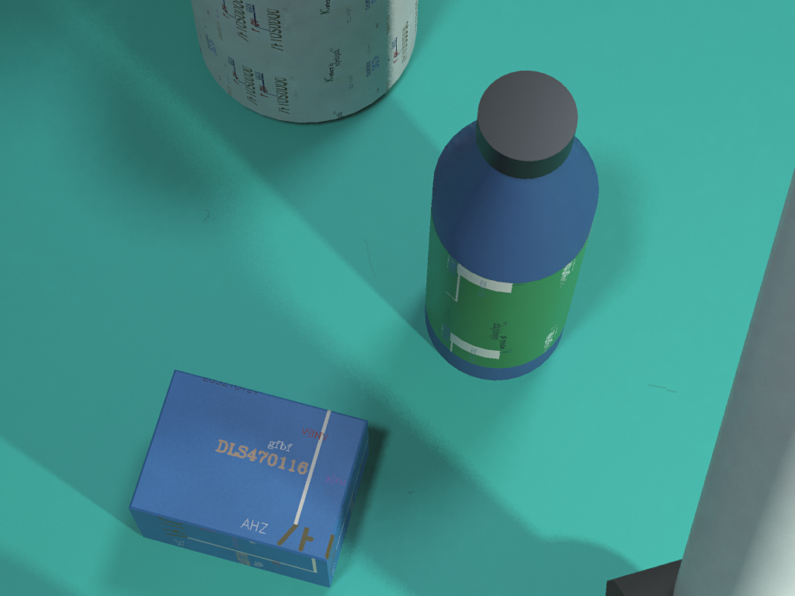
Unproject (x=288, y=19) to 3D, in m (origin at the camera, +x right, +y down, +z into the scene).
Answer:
(-0.039, -0.099, 0.668)

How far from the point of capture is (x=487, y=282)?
0.623 m

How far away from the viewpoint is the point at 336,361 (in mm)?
718

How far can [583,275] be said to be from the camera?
2.400ft

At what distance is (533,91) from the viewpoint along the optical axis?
56.6cm

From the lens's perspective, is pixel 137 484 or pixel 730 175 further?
pixel 730 175

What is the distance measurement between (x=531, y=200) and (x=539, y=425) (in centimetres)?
15.0

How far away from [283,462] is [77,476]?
9.1 cm

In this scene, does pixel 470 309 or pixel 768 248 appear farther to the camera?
pixel 768 248

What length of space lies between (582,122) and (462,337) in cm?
12.2

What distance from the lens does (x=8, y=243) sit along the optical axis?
734 millimetres

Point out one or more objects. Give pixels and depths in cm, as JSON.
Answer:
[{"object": "bottle", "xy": [508, 229], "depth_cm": 59.2}]

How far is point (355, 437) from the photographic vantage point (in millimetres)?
661

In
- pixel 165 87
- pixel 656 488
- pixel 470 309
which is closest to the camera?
pixel 470 309

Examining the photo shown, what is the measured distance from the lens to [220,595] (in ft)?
2.253

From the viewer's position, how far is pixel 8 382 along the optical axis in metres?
0.714

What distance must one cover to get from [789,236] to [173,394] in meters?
0.377

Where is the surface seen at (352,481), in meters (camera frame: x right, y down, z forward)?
(-0.016, 0.065, 0.667)
